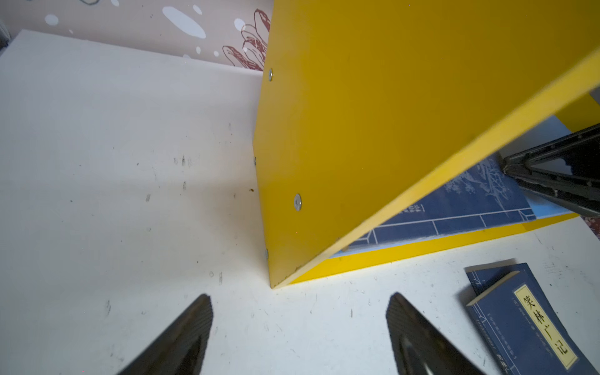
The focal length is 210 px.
- When packing items in order from the camera's right side to its left side, would the gripper be packed after the book at (532,345)?
[1] no [2] yes
- 2
- Would a gripper entering from the left border of the photo reach the blue board at (482,201) sooner than one entering from the right border?
[1] yes [2] no
- 2
- Is the yellow label at (523,291) less or more of a hazard to an arm working on the right side of the view than to one on the left?
[1] less [2] more
- 2
- If grasping right here misses the yellow label at (523,291), was the gripper too far to the left or right in the camera view?
[1] left [2] right
- 1
